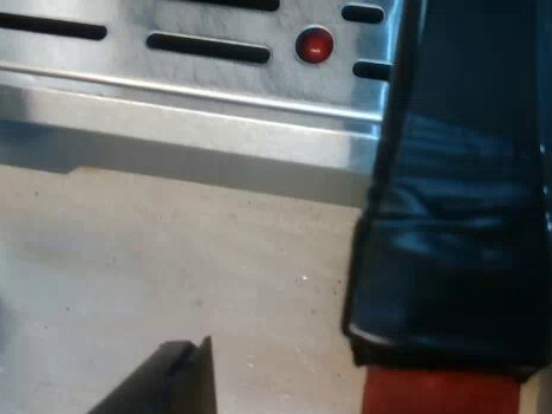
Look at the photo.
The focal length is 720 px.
Estimate the distance from the camera to the red button.
A) 43 cm B) 10 cm C) 89 cm D) 21 cm
D)
Does a 2.5 cm opening suffice to grasp the red button across its width?
A) No B) Yes
B)
